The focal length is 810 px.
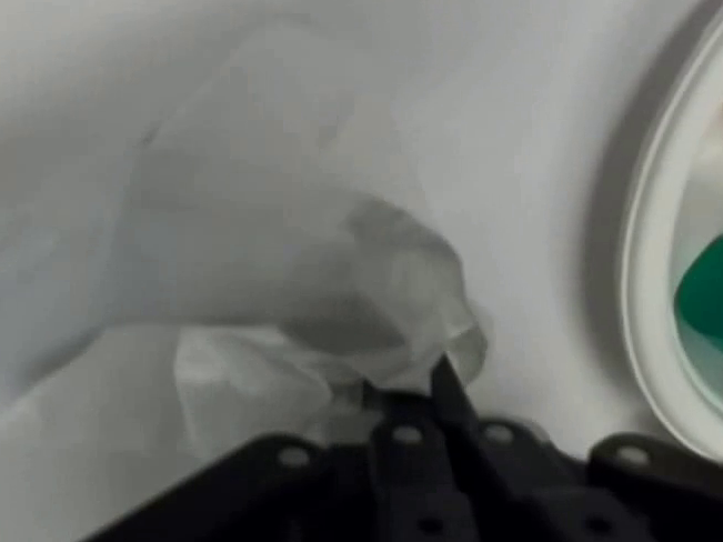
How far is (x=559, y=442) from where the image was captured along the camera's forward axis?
228 millimetres

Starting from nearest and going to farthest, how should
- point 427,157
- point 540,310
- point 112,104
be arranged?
point 112,104 → point 427,157 → point 540,310

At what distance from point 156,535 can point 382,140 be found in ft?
0.33

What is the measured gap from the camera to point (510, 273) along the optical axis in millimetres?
203

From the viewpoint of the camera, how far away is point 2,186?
0.16 meters

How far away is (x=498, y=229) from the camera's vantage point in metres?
0.20

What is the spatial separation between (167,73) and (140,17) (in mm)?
12

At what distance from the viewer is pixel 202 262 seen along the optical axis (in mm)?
160

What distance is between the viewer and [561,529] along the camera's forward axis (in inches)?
3.93

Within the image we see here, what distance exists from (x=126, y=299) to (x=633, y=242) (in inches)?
4.57

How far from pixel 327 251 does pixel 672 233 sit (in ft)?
0.28

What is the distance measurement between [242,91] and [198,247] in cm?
3.2

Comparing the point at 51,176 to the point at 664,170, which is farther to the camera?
the point at 664,170

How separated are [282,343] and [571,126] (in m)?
0.09

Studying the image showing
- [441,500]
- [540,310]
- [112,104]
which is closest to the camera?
[441,500]

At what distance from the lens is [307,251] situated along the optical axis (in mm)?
158

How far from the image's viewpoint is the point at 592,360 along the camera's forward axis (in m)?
0.22

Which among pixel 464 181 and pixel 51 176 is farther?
pixel 464 181

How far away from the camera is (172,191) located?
0.526 ft

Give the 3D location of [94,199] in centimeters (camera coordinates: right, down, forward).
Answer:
(-5.4, -1.5, 16.0)

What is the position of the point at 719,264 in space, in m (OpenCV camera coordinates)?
(0.086, -0.001, 0.212)

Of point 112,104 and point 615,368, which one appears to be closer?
point 112,104

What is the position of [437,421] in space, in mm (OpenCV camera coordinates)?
(12, 25, 138)
